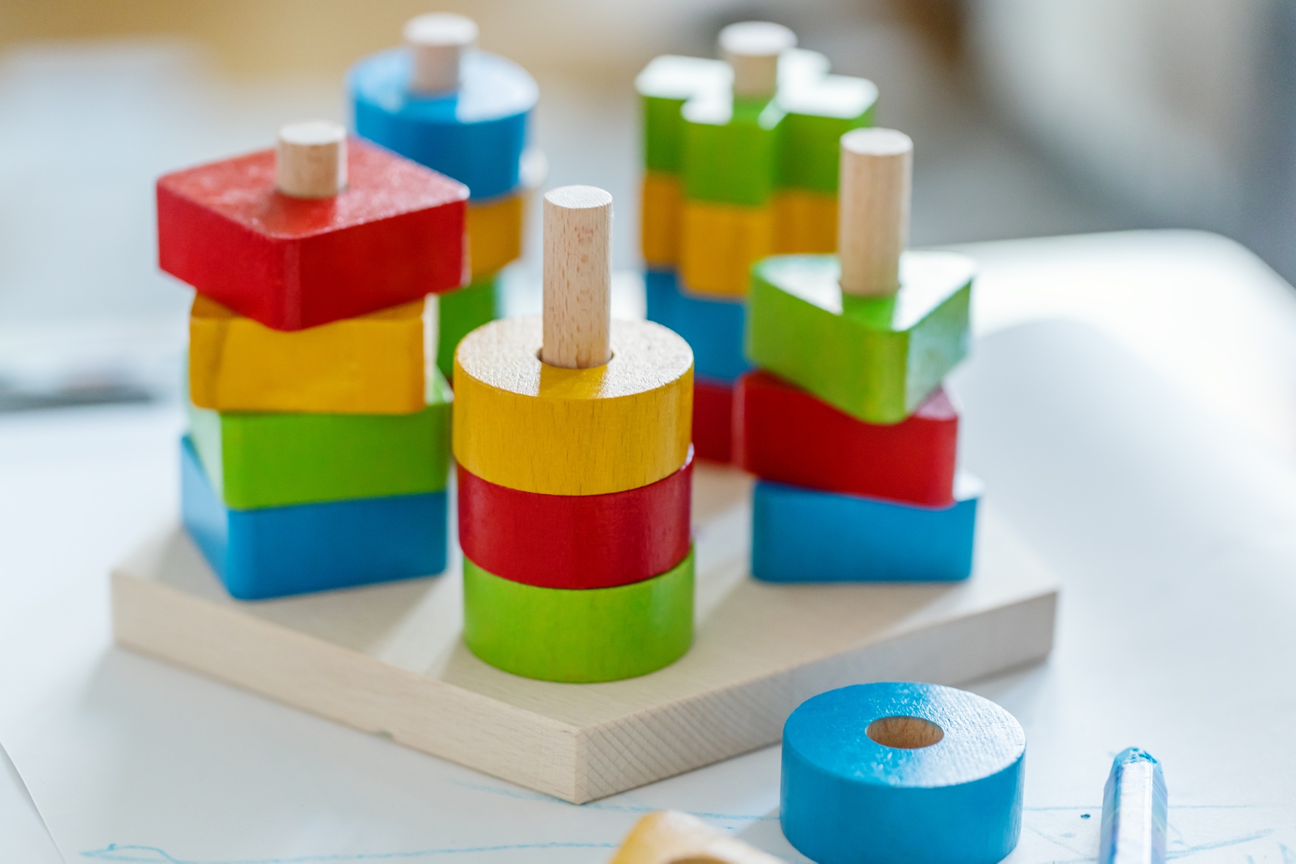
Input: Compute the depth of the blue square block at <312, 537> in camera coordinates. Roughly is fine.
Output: The blue square block at <312, 537> sits 52 centimetres from the camera.
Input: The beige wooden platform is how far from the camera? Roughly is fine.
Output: In this image, the depth of the beige wooden platform is roughly 48 centimetres.
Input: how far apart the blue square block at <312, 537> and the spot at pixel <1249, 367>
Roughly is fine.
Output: The direct distance between the blue square block at <312, 537> and the spot at pixel <1249, 367> works out to 29 centimetres.
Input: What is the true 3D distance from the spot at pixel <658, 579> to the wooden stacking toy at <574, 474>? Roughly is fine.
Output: The distance separating the spot at pixel <658, 579> and the wooden stacking toy at <574, 474> is roughly 3 centimetres.
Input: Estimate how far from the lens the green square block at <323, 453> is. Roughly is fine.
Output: The range from the camera to the green square block at <323, 453> is 51 centimetres.
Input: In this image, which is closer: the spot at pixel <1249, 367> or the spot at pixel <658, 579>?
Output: In this photo, of the spot at pixel <1249, 367> and the spot at pixel <658, 579>, the one closer to the camera is the spot at pixel <658, 579>.
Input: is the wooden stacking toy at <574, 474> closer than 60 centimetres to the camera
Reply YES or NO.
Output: YES
